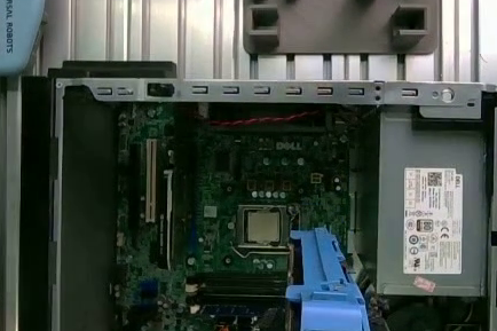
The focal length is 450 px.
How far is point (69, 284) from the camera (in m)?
0.345
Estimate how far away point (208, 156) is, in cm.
47.5
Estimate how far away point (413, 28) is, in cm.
46.4
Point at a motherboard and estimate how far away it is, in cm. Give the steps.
Pixel: (215, 194)
Endpoints: (117, 220), (350, 226)
Span in pixels = sqrt((350 - 117)^2 + (226 - 220)^2) = 233 px
Actual span ≈ 24.4 cm
Distance from the camera = focal length * actual span / span in pixels = 450 * 24.4 / 233 = 47.1 cm
